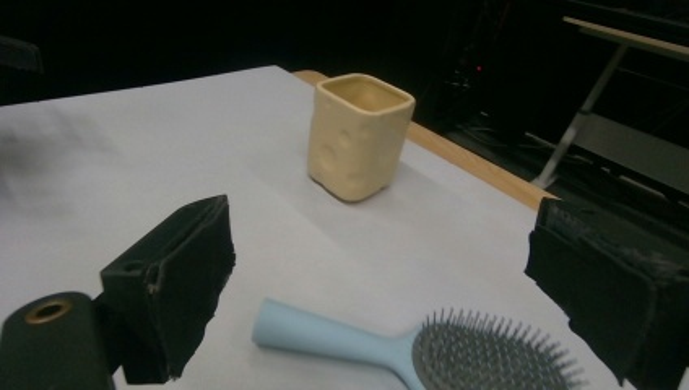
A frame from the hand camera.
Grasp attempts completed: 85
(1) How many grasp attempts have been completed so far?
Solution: 85 grasp attempts have been completed.
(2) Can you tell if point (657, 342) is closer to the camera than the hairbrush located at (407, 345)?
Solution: yep
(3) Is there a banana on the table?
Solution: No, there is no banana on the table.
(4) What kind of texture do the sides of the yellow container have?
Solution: Round, shallow dimples
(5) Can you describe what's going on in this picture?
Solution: A pale yellow cup-like container and a light blue hairbrush rest on a white surface with a wooden edge. Dark gripper fingers reach in from the left and right sides. The background is mostly dark, with part of another table visible at the upper right.
